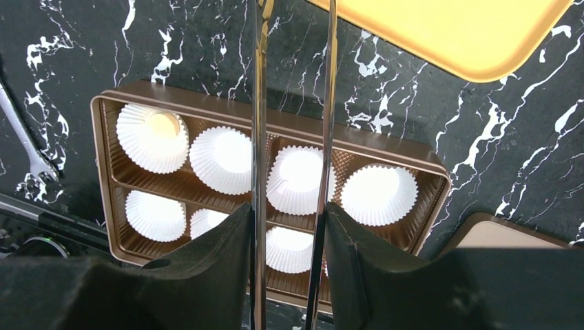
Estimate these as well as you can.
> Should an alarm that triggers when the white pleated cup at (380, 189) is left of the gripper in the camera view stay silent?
yes
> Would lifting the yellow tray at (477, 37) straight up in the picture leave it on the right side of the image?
yes
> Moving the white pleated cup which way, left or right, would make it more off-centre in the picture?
right
